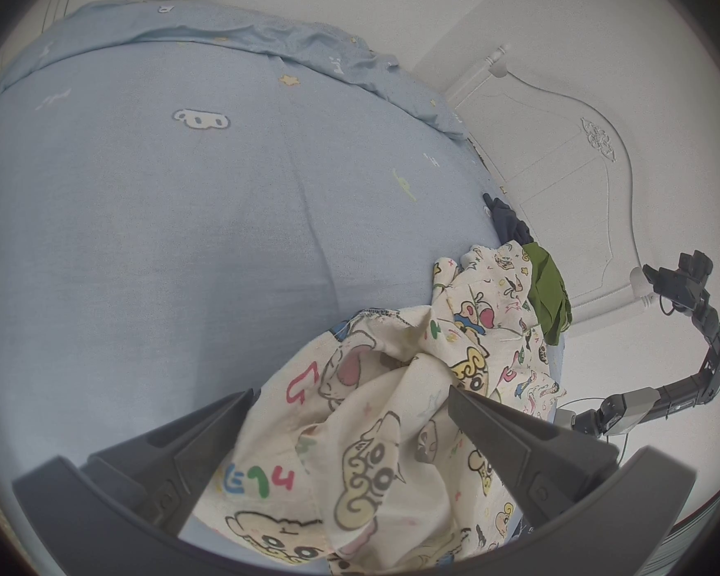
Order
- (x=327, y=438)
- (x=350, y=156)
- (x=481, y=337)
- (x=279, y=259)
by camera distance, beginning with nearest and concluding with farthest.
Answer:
(x=327, y=438), (x=279, y=259), (x=481, y=337), (x=350, y=156)

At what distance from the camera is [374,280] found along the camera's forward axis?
6.74 inches

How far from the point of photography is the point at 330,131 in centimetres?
22.4

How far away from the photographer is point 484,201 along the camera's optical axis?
53.4cm

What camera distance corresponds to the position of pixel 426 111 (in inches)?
20.11

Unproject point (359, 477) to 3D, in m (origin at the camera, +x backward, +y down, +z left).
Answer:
(-0.067, 0.074, 0.000)

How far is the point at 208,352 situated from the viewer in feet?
0.291

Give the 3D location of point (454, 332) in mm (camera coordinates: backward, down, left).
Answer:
(-143, 31, -67)

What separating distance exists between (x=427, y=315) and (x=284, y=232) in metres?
0.111

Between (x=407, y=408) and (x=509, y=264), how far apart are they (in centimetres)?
39.3

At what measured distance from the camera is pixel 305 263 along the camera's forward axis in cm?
14.0

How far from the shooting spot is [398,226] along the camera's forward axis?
0.221 m

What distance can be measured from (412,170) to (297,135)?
194 millimetres

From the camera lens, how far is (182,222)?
0.331ft

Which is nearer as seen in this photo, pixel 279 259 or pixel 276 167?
pixel 279 259

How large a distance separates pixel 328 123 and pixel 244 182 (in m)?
0.171

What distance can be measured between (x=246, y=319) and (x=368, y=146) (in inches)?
10.69

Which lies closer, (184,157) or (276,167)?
(184,157)

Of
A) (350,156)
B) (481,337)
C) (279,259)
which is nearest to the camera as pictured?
(279,259)

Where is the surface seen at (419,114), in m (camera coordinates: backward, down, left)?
(-0.504, -0.505, -0.178)

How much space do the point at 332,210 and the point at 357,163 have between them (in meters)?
0.096

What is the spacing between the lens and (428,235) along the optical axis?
0.252m

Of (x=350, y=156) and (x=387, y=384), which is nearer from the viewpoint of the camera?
(x=387, y=384)
